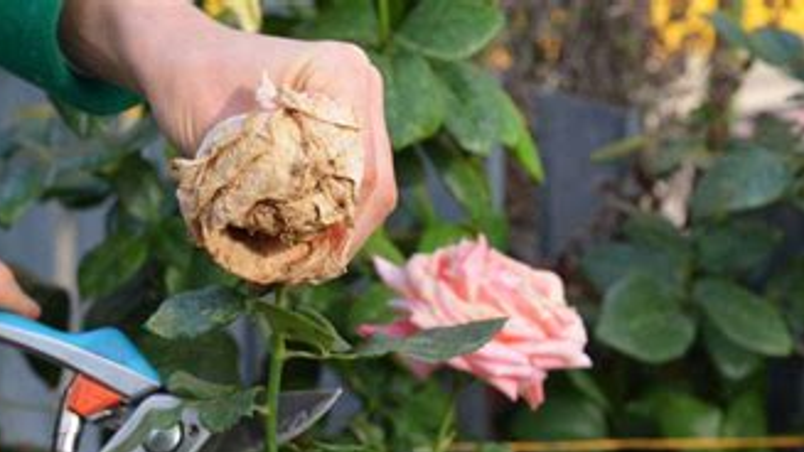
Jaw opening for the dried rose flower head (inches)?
2.8 inches
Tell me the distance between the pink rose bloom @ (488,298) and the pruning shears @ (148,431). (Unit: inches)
9.0 inches
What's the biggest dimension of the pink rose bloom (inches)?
4.4 inches
